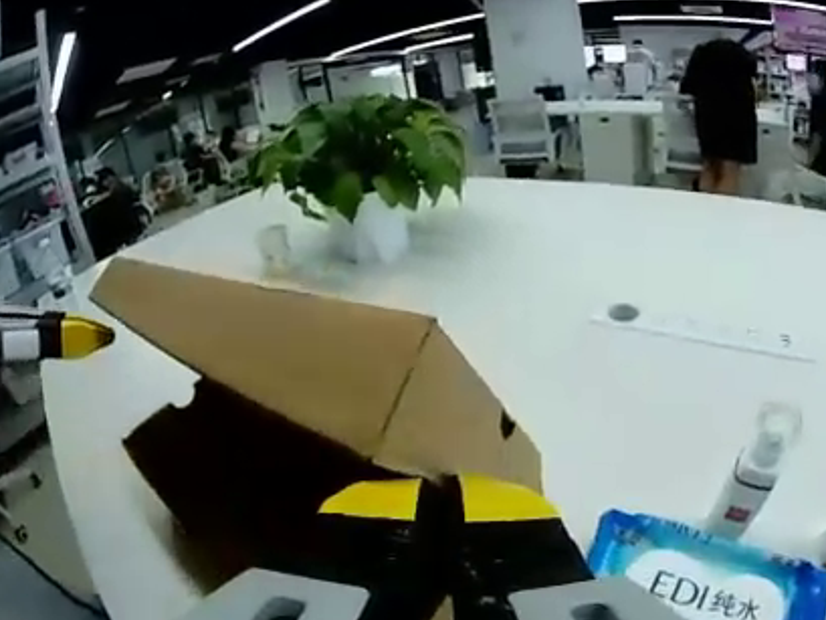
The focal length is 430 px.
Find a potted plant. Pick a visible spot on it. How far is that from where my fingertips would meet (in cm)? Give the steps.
Where the fingertips would meet: pixel (470, 446), depth ≈ 12.8 cm
Potted plant: pixel (356, 158), depth ≈ 64.7 cm
Ahead = object depth - fingertip depth = 64.7 - 12.8 = 51.9 cm
Right of the fingertips ≈ -13.4 cm
Down from the fingertips ≈ -23.3 cm
Distance = √(ahead² + right² + down²) = √(51.9² + (-13.4)² + (-23.3)²) = 58.4 cm
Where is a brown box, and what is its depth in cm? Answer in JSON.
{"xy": [324, 394], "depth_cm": 9.9}
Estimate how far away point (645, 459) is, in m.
0.295
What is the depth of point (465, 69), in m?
5.762
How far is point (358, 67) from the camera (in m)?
5.695
